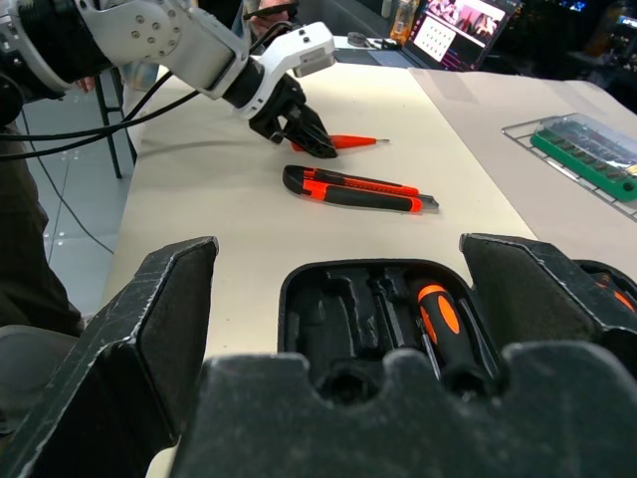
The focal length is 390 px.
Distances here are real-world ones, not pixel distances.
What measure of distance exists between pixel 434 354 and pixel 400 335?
25 mm

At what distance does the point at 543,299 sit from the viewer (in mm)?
68

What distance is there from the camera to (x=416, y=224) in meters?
0.393

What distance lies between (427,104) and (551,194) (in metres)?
0.245

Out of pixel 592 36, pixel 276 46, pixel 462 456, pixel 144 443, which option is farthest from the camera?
pixel 592 36

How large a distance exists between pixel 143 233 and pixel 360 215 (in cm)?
19.8

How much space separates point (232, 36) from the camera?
13.58 inches

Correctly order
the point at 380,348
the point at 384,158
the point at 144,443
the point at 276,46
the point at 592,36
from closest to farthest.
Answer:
1. the point at 144,443
2. the point at 380,348
3. the point at 276,46
4. the point at 384,158
5. the point at 592,36

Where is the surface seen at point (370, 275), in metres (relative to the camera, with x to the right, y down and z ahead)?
(0.044, 0.029, 0.303)

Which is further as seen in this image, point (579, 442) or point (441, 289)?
point (441, 289)

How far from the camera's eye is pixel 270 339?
271 mm

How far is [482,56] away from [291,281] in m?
0.798

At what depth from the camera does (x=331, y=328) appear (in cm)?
26.9

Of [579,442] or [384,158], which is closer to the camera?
[579,442]

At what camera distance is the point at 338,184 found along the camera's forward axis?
1.313 ft

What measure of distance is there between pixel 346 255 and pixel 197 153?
0.665 ft

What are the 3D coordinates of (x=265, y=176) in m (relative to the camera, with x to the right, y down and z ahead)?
(-0.049, -0.063, 0.410)

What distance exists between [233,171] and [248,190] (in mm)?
36

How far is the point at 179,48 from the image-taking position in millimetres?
326

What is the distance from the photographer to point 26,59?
0.945 ft

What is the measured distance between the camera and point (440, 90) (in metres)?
0.690

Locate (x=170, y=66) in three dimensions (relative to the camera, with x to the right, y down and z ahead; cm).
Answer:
(-12.2, -14.7, 33.5)

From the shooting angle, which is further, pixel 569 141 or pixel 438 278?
pixel 569 141
